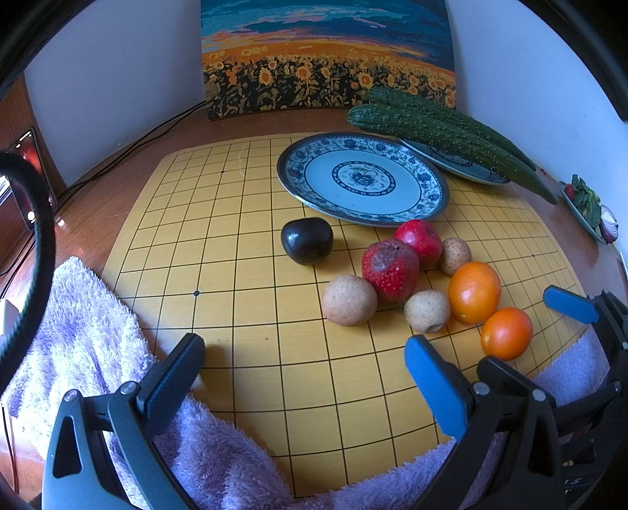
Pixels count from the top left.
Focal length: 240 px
- whats closer to the camera the empty blue-patterned plate seen at (363, 179) or the dark plum seen at (307, 240)
- the dark plum
- does the camera sit more than 20 cm from the spot at pixel (215, 292)
(yes/no)
- no
- Along the viewing direction, how far away is the spot at pixel (345, 66)?
- 29.7 cm
- Check whether the distance from the camera to the spot at pixel (374, 173) is below 50 cm. (yes/no)
- yes
- Estimate, in the real 3D scene, the distance from the dark plum seen at (307, 240) to the empty blue-patterned plate seen at (363, 179).
- 10.3 cm
- Quick one: depth of the yellow grid board seen at (236, 275)?
- 13.9 cm
- depth of the spot at pixel (376, 411)
- 9.3 cm
- What's the straight distance from the spot at pixel (438, 174) over to the yellow grid board seen at (236, 275)?
- 19.3 cm
